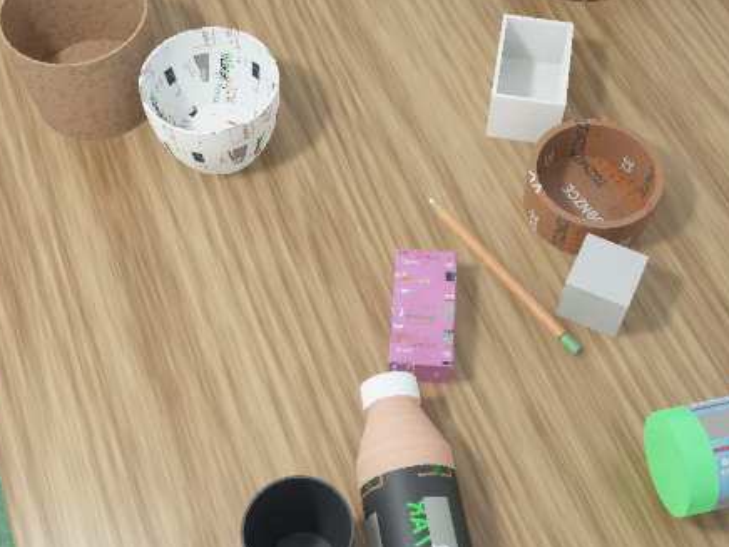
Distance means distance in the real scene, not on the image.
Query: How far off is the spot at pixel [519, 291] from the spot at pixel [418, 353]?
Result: 7.8 centimeters
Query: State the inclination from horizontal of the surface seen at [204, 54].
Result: 83 degrees
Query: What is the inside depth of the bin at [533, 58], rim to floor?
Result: 3.7 centimeters
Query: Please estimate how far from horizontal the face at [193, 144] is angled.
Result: 86 degrees
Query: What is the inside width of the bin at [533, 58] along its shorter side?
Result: 4.0 centimeters
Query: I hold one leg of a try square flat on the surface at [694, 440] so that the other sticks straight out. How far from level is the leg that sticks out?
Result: 89 degrees
